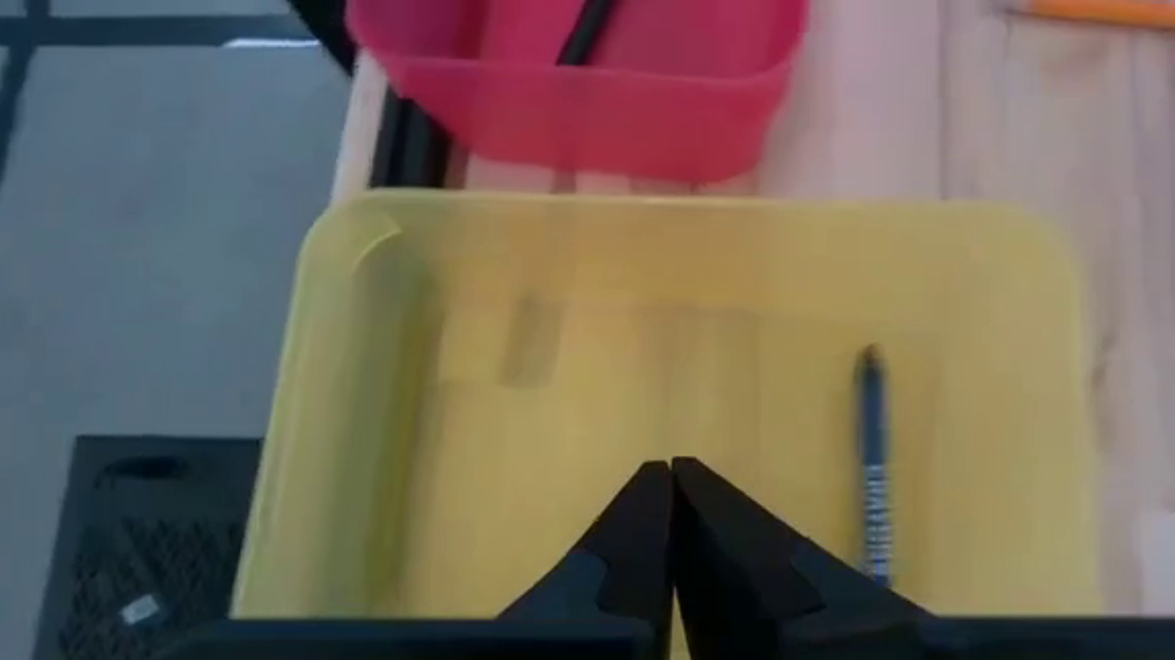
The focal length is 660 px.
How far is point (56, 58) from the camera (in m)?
1.383
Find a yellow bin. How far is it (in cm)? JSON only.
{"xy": [542, 339], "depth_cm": 22.6}
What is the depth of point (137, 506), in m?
0.529
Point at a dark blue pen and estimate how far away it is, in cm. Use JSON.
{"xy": [872, 390], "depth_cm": 20.5}
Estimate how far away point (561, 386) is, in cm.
22.2
